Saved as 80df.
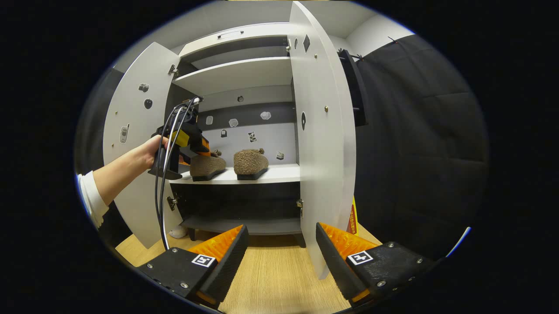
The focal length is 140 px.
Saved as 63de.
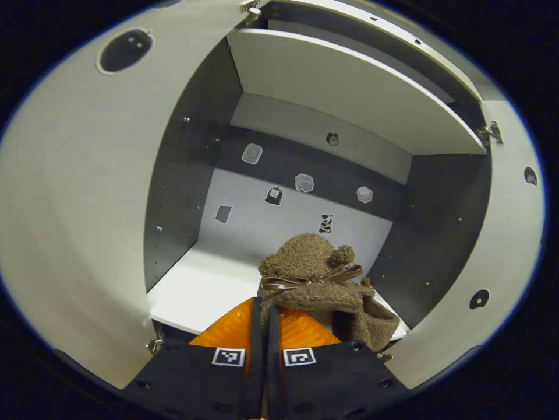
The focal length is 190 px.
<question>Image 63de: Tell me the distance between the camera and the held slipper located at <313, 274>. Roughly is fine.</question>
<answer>about 13 centimeters</answer>
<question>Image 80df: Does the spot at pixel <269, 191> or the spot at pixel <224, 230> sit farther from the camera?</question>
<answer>the spot at pixel <269, 191></answer>
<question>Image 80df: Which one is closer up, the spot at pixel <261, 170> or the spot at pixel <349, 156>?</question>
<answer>the spot at pixel <349, 156></answer>
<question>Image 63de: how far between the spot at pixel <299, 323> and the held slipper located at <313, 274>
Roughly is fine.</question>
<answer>about 5 centimeters</answer>
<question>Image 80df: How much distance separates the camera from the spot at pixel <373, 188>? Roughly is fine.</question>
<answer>about 90 centimeters</answer>
